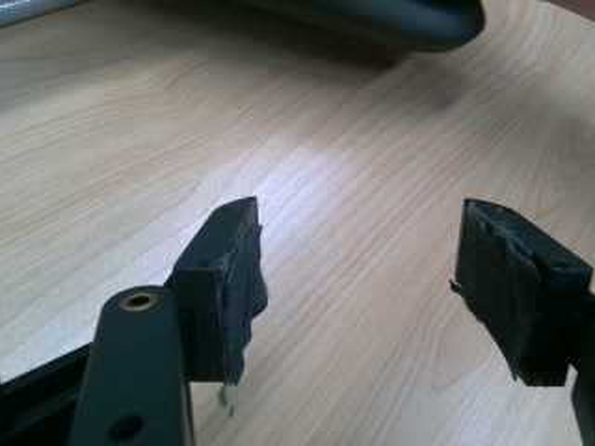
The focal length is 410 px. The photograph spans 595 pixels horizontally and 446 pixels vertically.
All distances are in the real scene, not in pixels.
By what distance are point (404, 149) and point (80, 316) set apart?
0.557 ft

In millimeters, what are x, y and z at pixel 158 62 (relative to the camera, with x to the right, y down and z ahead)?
(-67, -78, 199)

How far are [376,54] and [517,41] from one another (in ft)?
0.483

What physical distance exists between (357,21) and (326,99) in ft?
0.146

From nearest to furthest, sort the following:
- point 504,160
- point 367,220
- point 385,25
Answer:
1. point 367,220
2. point 385,25
3. point 504,160

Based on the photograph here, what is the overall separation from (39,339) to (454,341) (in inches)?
6.17

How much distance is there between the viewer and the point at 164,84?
0.193 metres

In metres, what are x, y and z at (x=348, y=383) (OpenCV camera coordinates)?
(0.020, 0.061, 0.152)

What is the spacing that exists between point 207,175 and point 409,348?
0.370ft

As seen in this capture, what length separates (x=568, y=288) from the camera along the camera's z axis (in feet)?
0.224

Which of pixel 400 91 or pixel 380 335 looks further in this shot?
pixel 400 91

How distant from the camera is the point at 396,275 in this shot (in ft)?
0.590

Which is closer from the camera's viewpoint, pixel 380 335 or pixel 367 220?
pixel 380 335

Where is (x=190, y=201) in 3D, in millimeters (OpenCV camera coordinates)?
(-44, -9, 169)

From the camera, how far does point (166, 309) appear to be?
2.68 inches

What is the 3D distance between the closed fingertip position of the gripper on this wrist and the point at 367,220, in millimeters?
81

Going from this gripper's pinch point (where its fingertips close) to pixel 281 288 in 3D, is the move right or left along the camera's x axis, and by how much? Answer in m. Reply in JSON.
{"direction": "left", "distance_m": 0.022}

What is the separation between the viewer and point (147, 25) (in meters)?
0.208

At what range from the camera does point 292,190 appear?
186mm

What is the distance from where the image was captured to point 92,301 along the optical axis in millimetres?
141

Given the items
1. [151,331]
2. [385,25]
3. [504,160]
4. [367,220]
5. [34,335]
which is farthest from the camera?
[504,160]

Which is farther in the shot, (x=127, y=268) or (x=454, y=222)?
(x=454, y=222)

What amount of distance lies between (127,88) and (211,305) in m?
0.149

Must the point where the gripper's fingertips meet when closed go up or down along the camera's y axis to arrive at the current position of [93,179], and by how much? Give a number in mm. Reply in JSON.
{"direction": "up", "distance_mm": 19}

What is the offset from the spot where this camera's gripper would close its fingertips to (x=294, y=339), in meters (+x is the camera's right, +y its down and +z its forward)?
(-0.017, 0.042, 0.043)

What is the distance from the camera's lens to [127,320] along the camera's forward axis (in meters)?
0.066

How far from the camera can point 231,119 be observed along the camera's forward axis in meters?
0.195
